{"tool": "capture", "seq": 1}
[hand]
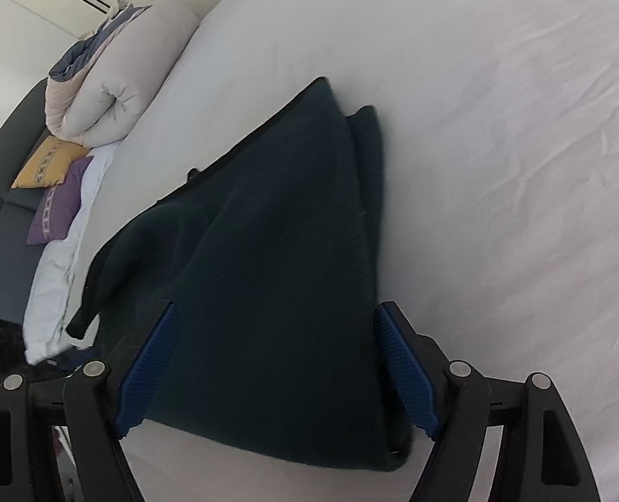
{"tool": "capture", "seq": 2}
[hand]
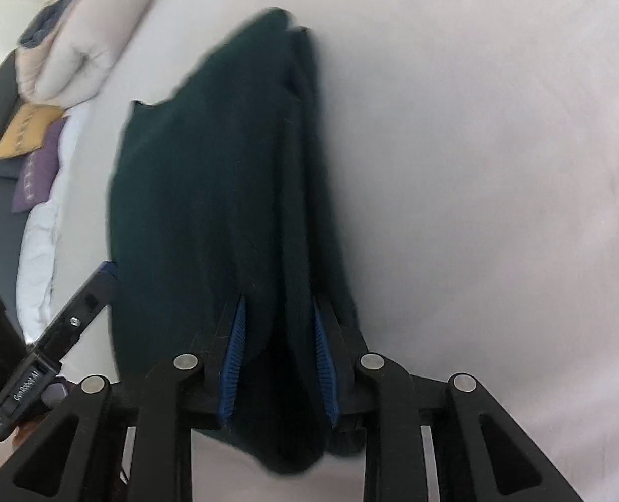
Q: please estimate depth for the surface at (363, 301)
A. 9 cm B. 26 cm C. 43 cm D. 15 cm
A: D
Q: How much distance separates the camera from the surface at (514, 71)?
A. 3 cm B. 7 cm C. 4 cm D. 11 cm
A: D
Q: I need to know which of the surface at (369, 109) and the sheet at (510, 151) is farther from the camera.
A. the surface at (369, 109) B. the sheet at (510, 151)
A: A
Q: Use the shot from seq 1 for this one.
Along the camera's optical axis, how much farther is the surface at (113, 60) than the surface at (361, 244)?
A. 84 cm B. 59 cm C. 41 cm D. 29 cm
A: B
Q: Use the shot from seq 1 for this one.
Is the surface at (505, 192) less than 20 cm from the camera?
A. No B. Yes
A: B
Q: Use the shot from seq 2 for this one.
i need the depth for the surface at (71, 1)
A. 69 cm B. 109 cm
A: A
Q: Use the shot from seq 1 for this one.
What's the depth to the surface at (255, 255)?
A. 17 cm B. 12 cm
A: A
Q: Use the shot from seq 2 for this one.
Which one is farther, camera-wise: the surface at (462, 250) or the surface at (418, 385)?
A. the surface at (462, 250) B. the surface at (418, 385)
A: A
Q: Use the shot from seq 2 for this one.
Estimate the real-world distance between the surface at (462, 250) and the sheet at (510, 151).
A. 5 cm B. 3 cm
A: A
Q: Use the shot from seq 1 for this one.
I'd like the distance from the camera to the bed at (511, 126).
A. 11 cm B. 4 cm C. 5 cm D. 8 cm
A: A
